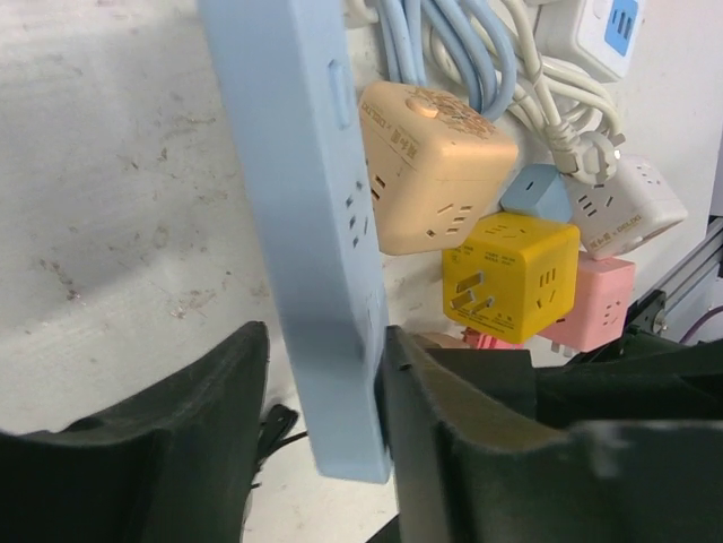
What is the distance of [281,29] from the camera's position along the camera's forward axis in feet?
0.365

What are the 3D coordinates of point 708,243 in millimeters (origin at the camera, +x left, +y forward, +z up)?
(-464, 668, 37)

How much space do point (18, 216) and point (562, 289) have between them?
0.278 m

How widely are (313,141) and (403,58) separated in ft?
0.455

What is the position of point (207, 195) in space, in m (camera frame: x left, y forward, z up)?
(0.066, 0.206, 0.032)

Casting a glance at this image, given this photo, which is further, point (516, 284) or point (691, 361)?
point (516, 284)

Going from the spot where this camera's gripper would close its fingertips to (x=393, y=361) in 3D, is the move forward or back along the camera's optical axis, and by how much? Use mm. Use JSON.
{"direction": "back", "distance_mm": 36}

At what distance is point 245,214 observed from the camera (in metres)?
0.220

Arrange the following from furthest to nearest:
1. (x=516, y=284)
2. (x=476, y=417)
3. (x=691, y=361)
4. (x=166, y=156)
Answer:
(x=516, y=284)
(x=166, y=156)
(x=691, y=361)
(x=476, y=417)

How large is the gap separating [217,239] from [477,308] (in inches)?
6.45

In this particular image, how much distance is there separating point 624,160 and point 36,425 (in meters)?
0.375

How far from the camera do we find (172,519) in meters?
0.068

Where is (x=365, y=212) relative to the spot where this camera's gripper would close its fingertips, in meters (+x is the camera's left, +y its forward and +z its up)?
(-0.013, 0.001, 0.037)

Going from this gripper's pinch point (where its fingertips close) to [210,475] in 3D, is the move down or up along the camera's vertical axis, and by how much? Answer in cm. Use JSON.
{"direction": "down", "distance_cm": 1.8}

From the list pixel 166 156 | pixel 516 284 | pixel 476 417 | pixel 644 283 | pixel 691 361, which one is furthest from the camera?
pixel 644 283

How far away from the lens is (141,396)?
8.8 cm

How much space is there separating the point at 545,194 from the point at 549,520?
313 mm

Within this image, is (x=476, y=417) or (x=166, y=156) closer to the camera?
(x=476, y=417)

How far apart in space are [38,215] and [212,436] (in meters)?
0.129

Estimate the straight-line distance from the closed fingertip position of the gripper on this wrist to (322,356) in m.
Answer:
0.008

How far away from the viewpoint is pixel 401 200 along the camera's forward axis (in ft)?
0.661

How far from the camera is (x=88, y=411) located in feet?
0.641

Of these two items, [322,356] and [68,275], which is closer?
[322,356]

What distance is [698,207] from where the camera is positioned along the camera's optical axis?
1.966 ft

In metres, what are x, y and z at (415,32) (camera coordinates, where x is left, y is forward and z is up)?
(-0.026, 0.241, 0.117)

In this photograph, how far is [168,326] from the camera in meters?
0.209

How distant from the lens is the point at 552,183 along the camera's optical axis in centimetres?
32.7
